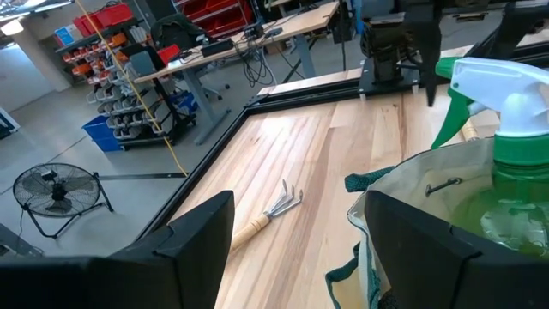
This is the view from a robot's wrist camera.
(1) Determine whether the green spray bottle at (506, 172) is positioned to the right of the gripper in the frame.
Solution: Yes
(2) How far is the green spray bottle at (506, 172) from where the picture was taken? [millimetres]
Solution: 178 millimetres
